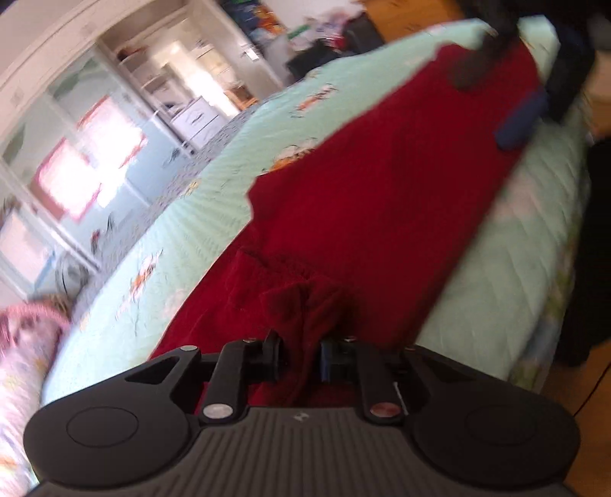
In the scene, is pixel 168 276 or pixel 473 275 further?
pixel 168 276

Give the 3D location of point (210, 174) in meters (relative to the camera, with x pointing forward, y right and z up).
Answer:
(0.711, -0.241, 0.224)

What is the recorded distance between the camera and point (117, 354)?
313 millimetres

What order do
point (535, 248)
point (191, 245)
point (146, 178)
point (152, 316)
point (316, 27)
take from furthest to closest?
point (146, 178) > point (316, 27) > point (191, 245) > point (152, 316) > point (535, 248)

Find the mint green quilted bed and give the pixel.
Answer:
(214,214)

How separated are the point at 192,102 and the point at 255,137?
6.170ft

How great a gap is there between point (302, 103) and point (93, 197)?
6.692 feet

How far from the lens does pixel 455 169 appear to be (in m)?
0.147

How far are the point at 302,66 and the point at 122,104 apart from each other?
149.7 centimetres

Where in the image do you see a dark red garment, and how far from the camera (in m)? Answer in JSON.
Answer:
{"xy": [381, 198], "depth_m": 0.171}

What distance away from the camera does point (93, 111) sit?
5.252 feet

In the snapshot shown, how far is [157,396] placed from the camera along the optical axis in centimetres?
6.1

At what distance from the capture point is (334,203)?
201mm

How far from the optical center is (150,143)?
1.953 metres

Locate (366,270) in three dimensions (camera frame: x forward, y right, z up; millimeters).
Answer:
(147, 35, -6)

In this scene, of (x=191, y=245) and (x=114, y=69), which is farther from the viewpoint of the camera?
(x=114, y=69)

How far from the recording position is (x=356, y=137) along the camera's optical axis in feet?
0.790

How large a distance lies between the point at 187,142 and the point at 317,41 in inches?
51.54

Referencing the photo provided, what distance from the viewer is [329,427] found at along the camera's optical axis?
0.184 ft
